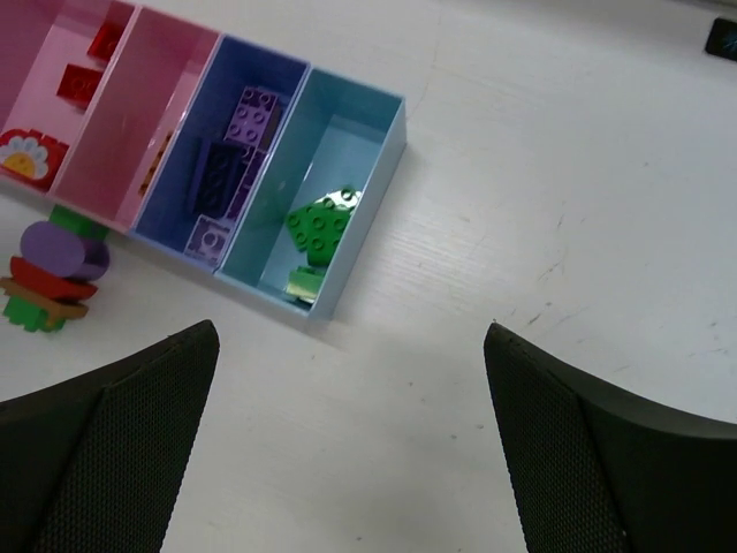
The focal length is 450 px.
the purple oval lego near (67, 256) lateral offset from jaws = left 25 cm
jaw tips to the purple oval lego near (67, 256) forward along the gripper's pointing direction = 17 cm
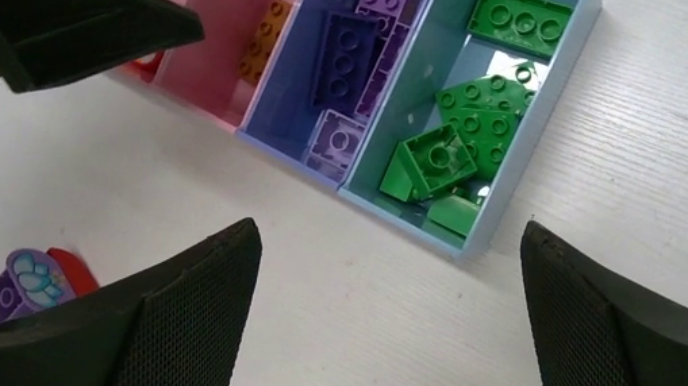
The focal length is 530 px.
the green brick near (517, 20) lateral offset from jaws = right 7 cm
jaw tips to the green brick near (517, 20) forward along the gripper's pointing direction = 19 cm
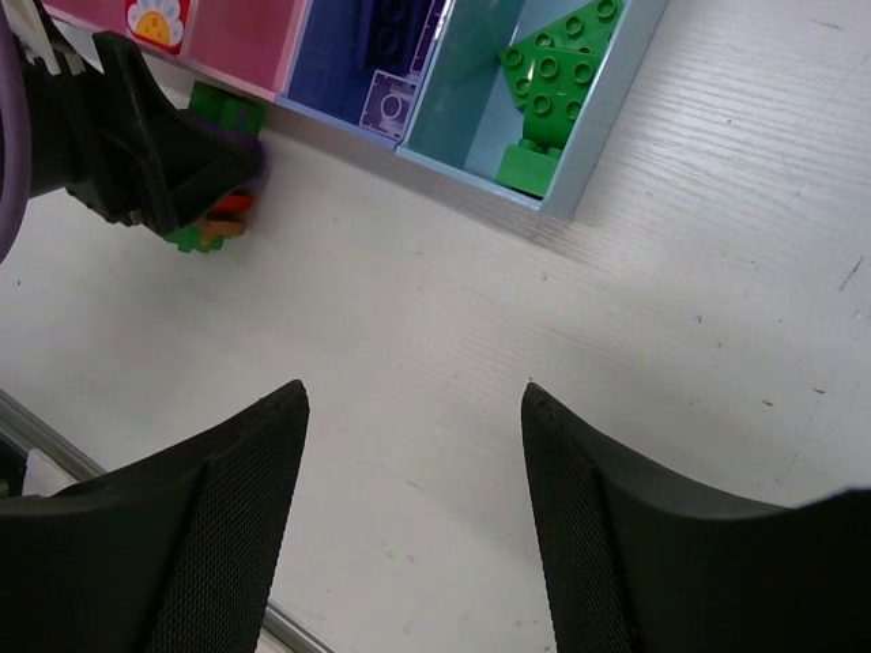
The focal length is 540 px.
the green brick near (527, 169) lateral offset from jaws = right 5 cm
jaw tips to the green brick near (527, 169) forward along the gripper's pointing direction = 15 cm
